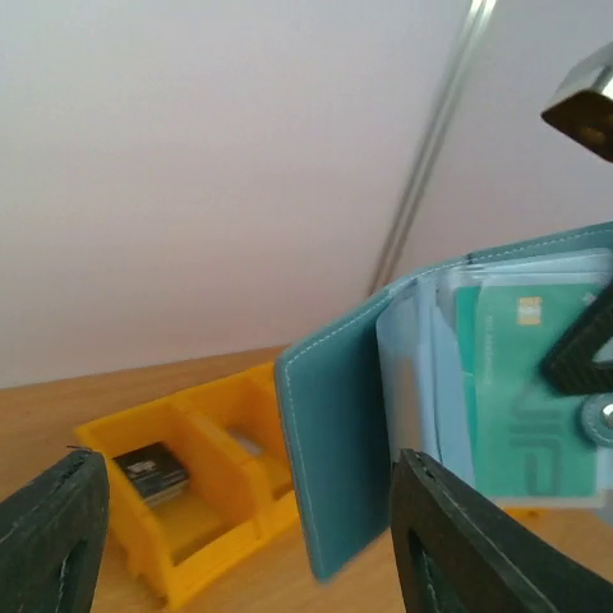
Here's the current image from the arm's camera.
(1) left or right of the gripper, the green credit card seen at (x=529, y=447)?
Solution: Right.
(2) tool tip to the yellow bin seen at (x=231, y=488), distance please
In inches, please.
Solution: Around 16.5in.
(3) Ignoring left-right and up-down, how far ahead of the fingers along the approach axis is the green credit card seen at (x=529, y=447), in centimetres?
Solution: Around 7.8cm.
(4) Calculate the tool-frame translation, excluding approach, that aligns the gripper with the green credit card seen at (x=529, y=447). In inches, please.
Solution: Right: 4.2in, then down: 2.4in.
